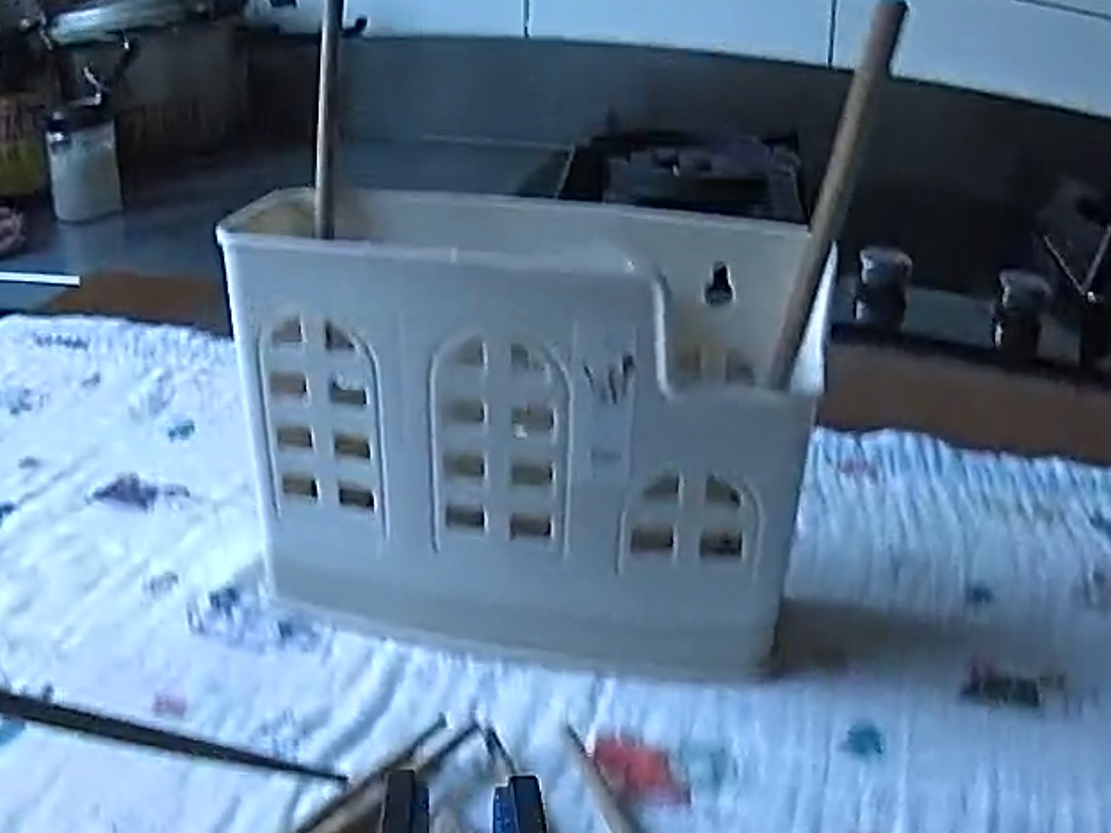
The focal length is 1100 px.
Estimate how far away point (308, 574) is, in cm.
39.8
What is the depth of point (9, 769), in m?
0.329
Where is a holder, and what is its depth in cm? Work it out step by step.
Pixel: (540, 463)
Edge pixels: (245, 401), (803, 456)
Apparent span = √((803 − 245)² + (456 − 401)²) = 561 px
Actual span ≈ 18.4 cm
Depth = focal length × actual span / apparent span = 1100 × 18.4 / 561 = 36.1 cm
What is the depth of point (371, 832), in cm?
30.7
